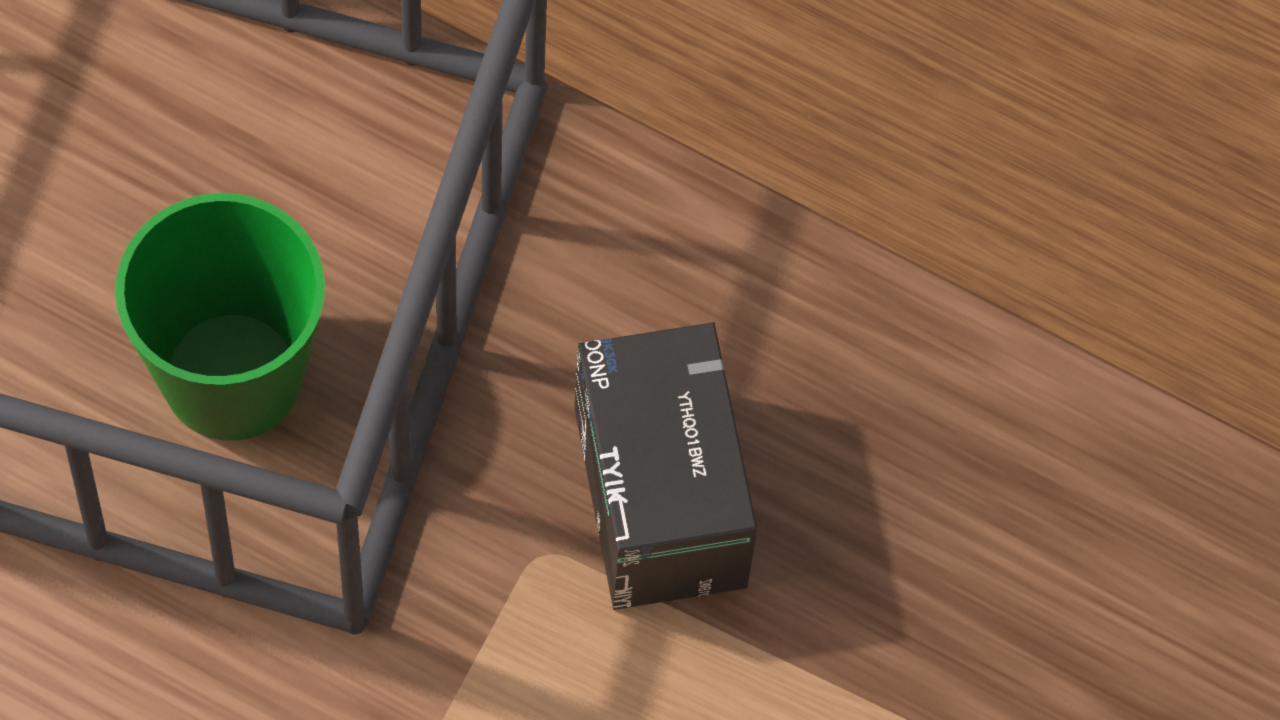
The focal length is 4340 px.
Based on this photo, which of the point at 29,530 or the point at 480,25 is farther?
the point at 480,25

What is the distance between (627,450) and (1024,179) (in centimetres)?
95.0

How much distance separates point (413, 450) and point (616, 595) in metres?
0.089

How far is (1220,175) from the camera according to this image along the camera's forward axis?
7.811 ft

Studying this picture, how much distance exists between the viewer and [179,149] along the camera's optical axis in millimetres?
1564

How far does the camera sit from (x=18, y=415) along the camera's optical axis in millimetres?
1396

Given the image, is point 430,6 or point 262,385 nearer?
point 262,385

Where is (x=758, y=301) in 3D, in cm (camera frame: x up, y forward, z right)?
(2.1, 154.9, 4.2)

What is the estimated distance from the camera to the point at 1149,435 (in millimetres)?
1535

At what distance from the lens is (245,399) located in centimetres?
147.0

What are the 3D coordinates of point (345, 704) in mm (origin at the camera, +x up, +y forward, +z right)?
(-118, 1486, -101)

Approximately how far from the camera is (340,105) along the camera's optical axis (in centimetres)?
157.3

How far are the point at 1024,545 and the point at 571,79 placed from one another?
916mm

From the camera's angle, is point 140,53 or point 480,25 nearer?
point 140,53

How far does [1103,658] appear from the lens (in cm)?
150.2

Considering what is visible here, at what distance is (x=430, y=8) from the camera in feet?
7.885

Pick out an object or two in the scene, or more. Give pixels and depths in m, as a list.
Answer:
- cup (223, 310): 1.532 m

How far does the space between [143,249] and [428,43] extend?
0.514ft
